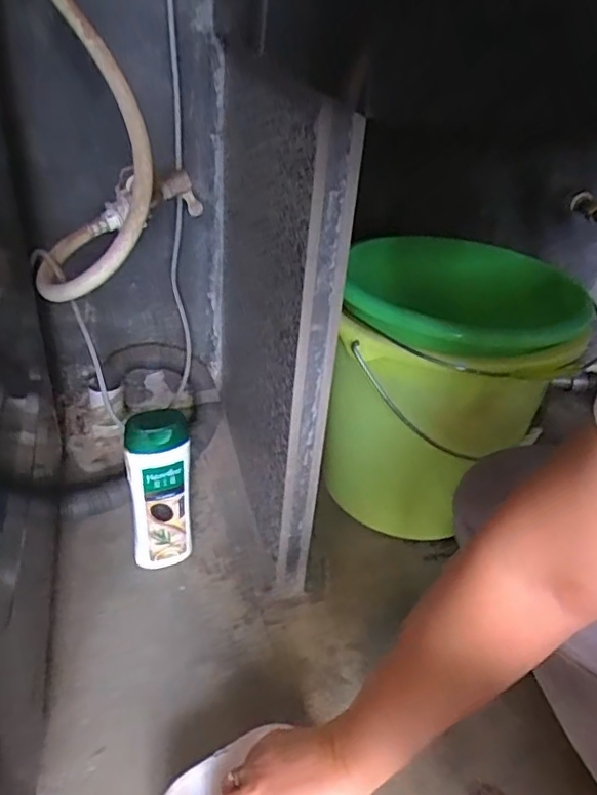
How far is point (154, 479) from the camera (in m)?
0.693
